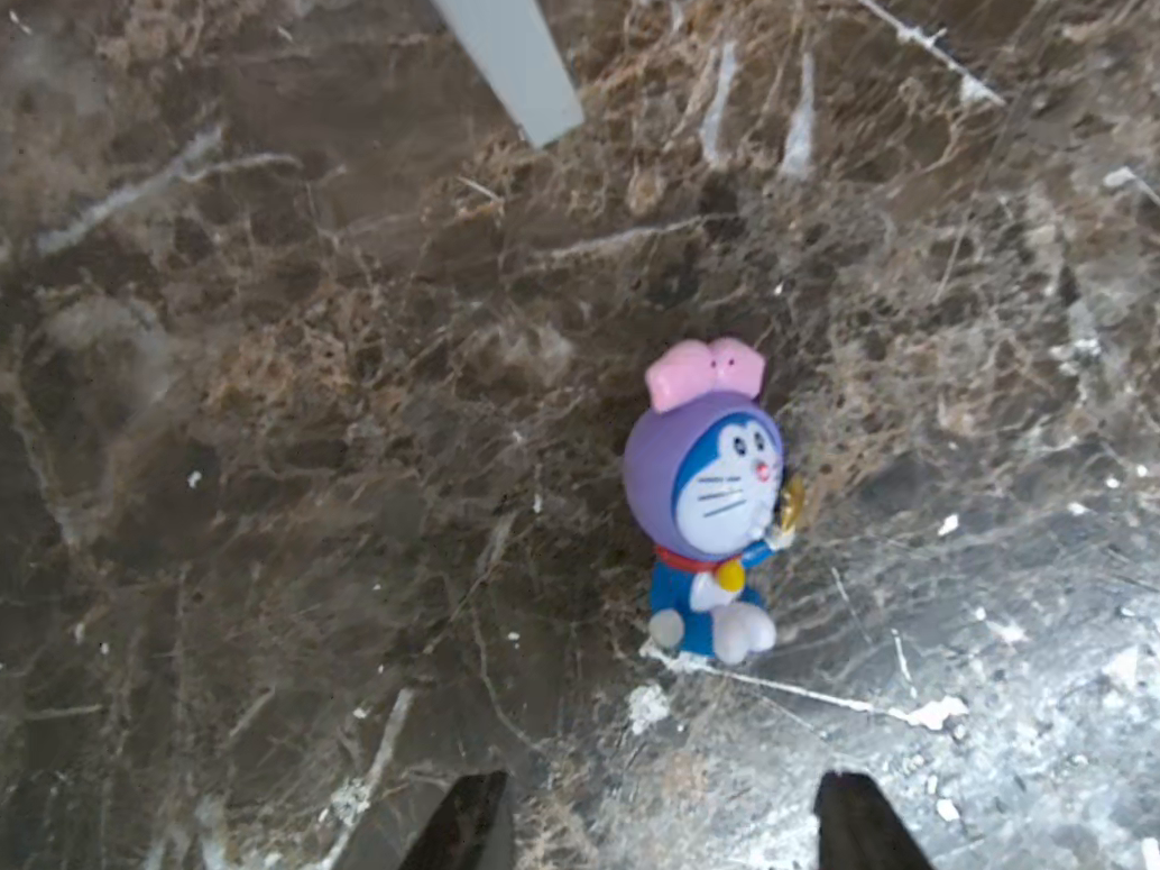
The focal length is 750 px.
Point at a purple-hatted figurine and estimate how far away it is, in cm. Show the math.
Pixel: (703, 450)
Edge pixels: (687, 340), (741, 660)
Apparent size = √((741 − 687)² + (660 − 340)²) = 325 px
True size ≈ 5.2 cm
Distance from the camera = focal length × true size ÷ apparent size = 750 × 5.2 ÷ 325 = 12.0 cm
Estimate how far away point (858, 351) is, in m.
0.15
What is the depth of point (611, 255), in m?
0.15
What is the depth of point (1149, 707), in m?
0.14
